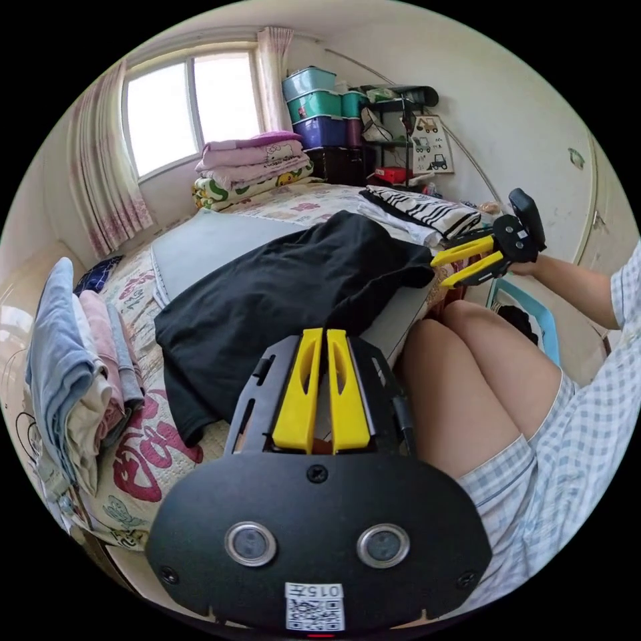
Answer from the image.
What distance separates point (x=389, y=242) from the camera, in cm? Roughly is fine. 38 centimetres
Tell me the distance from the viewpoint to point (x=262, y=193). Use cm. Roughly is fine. 113 centimetres
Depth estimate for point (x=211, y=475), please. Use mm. 41 millimetres
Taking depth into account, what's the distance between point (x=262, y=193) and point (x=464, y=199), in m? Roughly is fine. 1.95 metres
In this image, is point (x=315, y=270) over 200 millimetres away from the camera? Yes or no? Yes
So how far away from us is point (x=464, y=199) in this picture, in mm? 1325 millimetres
